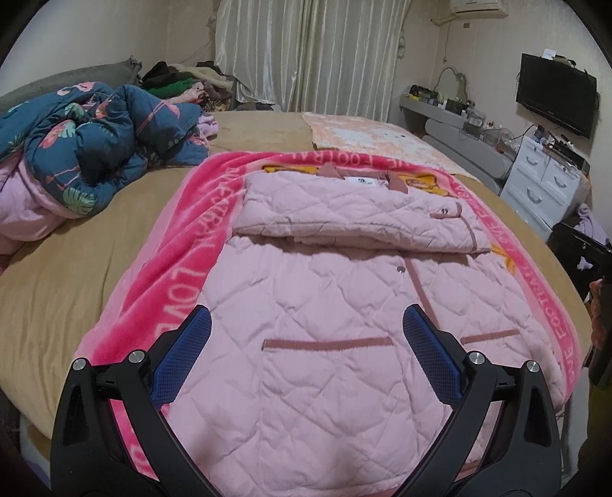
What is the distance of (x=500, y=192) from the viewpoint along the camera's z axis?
123.6cm

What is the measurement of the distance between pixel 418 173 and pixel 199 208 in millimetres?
672

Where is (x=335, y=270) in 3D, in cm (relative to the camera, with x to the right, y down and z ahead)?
(4.3, 3.8, 33.3)

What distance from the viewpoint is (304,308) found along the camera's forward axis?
10.79 inches

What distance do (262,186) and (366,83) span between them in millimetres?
2682

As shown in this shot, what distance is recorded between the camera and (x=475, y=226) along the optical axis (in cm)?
42.4

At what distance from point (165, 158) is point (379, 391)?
866 millimetres

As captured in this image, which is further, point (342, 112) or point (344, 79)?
point (342, 112)

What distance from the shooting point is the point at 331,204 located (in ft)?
1.254

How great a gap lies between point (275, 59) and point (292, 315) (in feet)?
9.058

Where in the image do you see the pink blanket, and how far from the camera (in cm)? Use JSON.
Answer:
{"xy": [179, 268], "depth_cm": 32.3}

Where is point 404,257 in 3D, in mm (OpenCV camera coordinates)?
(164, 23, 369)

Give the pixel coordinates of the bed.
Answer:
(76, 275)

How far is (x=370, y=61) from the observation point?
206.1cm

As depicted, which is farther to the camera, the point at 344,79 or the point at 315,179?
the point at 344,79

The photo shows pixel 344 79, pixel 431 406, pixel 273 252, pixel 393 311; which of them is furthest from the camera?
pixel 344 79

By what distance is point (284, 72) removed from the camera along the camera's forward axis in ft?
6.799

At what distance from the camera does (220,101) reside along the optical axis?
1.939m

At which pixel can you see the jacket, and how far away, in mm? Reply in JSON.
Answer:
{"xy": [324, 306], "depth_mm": 279}

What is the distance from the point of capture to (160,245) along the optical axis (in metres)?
0.385
